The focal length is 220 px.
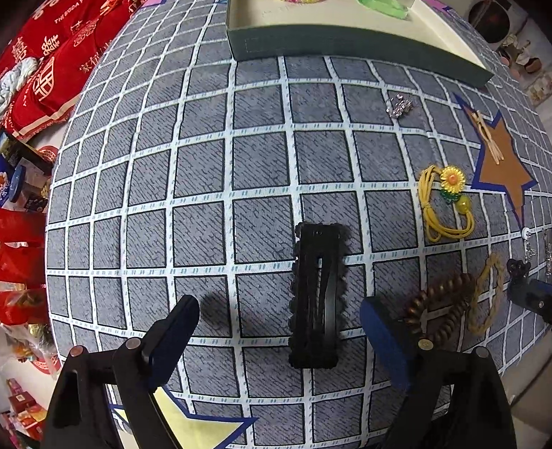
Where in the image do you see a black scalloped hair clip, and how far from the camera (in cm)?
(319,293), 11.4 cm

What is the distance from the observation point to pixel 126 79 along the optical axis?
158mm

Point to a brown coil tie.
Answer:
(437, 308)

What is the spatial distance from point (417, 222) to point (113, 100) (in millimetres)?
285

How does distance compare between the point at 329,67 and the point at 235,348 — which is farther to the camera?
the point at 329,67

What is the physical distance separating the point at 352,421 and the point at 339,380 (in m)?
0.040

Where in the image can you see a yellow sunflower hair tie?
(447, 203)

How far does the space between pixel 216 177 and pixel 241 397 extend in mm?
139

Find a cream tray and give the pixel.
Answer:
[347,44]

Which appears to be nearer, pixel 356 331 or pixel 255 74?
pixel 356 331

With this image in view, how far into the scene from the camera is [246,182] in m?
0.130

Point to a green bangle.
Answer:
(382,4)

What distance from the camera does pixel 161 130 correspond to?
0.140 meters

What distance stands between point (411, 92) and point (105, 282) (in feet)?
0.932

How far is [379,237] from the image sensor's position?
0.121 meters

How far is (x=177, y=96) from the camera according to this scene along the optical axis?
5.73 inches

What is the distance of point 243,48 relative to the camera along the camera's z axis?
13.6 cm

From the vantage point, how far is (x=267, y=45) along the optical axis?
136 millimetres

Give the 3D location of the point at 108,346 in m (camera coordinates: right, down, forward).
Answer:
(-0.129, 0.090, 0.114)

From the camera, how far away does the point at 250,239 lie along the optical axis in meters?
0.124

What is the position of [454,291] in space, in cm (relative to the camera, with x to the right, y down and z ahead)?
(12.2, 4.4, 11.0)

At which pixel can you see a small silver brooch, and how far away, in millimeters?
(398, 105), 135 millimeters
